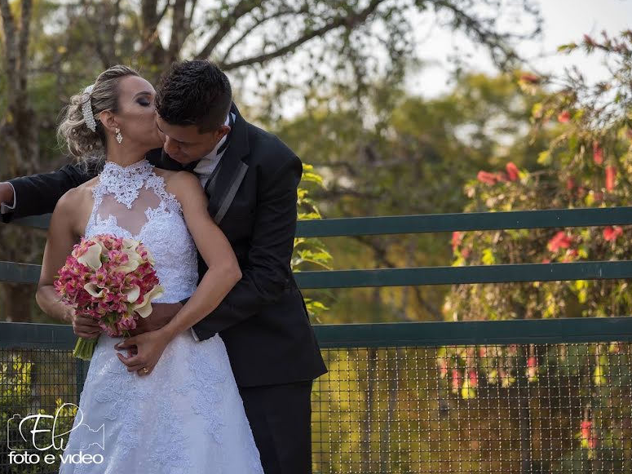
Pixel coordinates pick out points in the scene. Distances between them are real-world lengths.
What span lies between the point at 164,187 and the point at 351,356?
1444mm

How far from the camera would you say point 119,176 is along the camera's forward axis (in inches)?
133

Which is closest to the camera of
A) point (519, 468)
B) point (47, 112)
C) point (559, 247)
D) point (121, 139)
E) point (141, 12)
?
point (121, 139)

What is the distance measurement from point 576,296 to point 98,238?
4720 millimetres

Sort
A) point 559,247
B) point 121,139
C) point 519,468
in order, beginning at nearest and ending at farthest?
point 121,139, point 519,468, point 559,247

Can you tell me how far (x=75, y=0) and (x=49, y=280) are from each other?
915cm

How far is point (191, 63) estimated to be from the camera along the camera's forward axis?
3.01 m

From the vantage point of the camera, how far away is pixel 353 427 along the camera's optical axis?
4223 mm

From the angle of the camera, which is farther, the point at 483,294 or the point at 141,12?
the point at 141,12

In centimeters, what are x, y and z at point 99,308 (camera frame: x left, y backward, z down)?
(68, -283, 23)

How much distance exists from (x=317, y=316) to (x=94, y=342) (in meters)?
2.12

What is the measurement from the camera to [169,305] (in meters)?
3.07

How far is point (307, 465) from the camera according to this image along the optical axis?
334 cm

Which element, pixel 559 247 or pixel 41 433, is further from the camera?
pixel 559 247

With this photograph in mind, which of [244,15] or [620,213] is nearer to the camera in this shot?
[620,213]

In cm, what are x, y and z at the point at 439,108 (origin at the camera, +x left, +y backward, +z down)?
(-462, -3388, -481)

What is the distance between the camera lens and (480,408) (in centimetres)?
412

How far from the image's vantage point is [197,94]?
116 inches

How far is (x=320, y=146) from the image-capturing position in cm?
1608

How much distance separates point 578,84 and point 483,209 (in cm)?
134

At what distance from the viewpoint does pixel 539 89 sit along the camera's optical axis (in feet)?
24.8

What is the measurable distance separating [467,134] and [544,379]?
32.4 meters

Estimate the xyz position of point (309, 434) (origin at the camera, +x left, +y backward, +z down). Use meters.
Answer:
(0.02, -3.39, 0.74)
